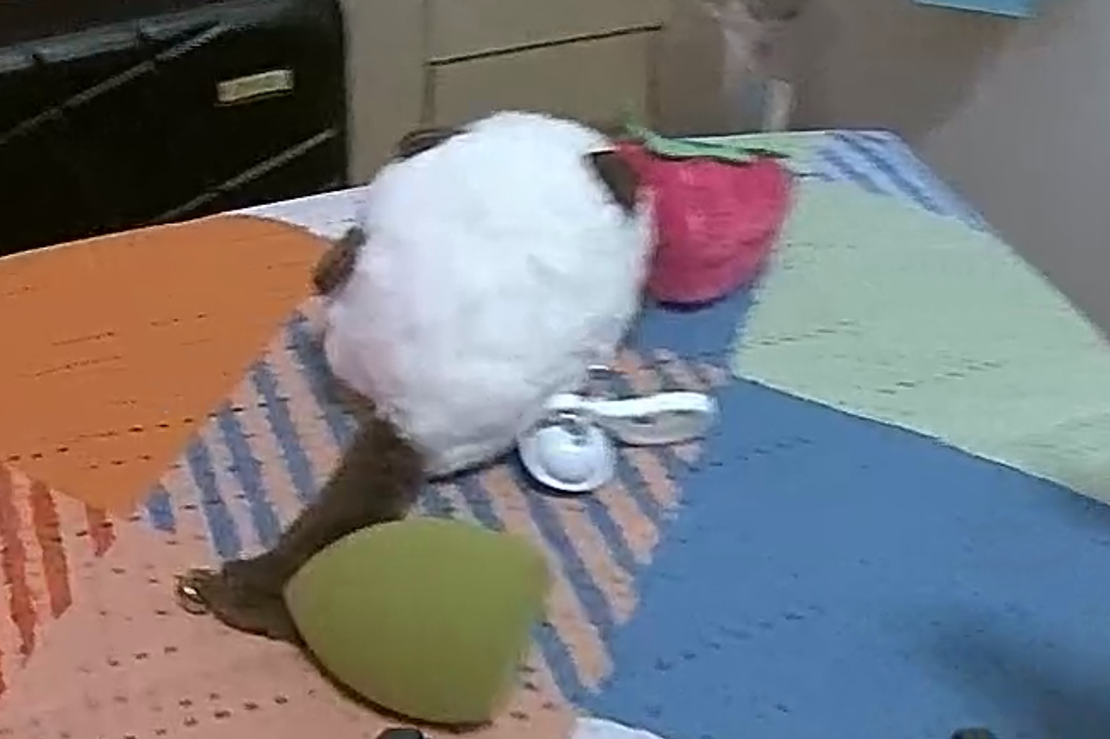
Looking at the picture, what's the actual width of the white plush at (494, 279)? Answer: It's about 7.5 cm across.
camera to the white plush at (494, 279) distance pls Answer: Somewhere near 28.0 cm.
